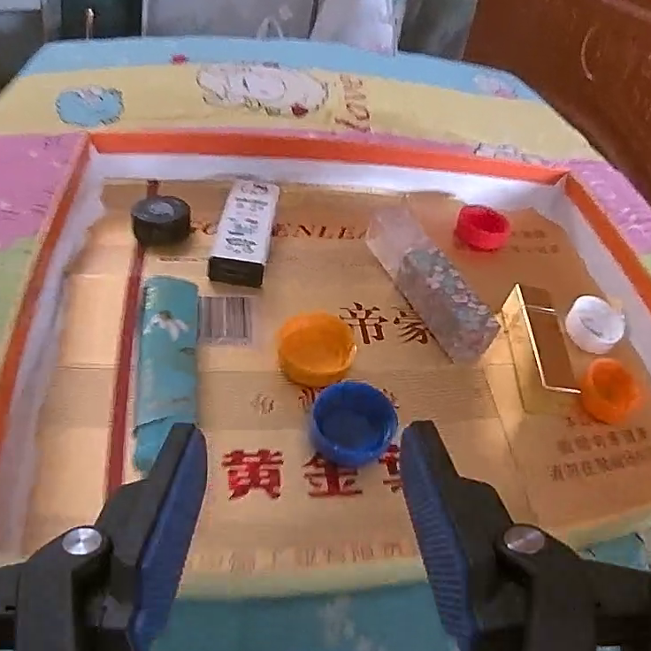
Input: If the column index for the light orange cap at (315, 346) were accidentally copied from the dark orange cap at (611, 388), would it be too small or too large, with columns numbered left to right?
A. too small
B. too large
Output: B.
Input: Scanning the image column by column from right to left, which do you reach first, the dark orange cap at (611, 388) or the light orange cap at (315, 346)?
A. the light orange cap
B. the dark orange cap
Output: B.
